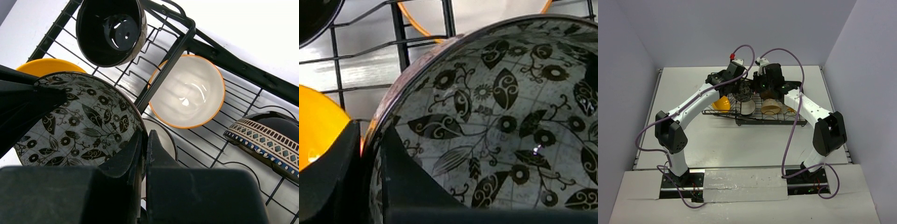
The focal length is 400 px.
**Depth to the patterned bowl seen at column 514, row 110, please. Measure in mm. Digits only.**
178

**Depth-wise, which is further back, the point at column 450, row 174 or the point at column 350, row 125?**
point at column 450, row 174

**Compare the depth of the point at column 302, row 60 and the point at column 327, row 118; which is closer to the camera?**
point at column 327, row 118

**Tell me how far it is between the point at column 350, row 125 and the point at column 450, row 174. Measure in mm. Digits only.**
58

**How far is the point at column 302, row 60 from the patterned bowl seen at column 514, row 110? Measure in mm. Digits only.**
230

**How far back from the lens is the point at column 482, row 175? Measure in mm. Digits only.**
181

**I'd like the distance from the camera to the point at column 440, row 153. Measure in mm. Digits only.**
175

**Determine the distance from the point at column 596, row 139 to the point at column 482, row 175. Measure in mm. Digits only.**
48

